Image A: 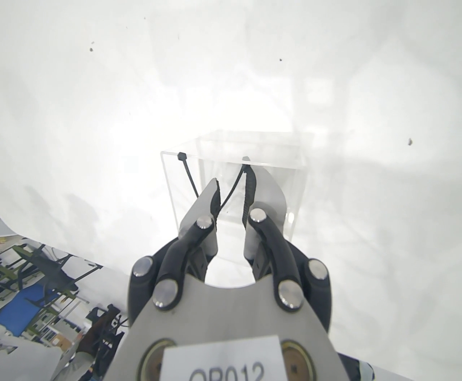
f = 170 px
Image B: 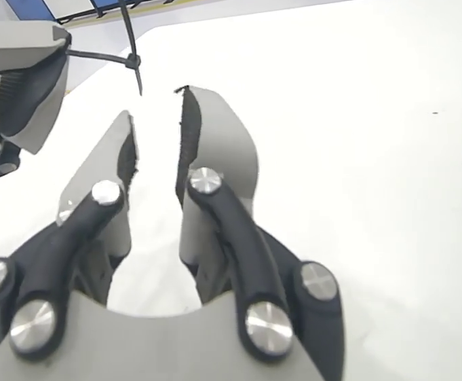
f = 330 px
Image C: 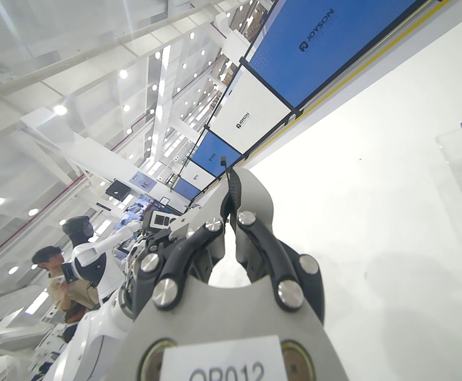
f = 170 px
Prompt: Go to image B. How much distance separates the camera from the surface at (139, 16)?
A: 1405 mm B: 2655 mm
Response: B

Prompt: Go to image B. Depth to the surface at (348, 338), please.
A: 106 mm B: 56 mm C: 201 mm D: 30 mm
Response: C

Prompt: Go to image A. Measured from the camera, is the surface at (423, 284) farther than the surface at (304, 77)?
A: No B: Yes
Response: B

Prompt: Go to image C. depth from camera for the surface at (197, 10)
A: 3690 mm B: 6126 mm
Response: B

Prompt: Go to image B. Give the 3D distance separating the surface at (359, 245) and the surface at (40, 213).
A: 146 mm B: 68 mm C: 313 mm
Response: C

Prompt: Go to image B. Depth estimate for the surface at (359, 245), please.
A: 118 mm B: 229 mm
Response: B

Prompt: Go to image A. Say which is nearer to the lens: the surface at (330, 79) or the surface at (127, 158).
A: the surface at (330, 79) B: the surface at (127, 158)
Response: A

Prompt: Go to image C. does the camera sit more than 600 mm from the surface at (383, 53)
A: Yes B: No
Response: A

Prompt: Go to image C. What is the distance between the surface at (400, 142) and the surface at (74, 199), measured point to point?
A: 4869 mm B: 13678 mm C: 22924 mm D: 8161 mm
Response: D

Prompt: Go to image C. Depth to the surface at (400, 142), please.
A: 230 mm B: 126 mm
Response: A

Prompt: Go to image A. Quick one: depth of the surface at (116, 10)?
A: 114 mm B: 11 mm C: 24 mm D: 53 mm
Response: A

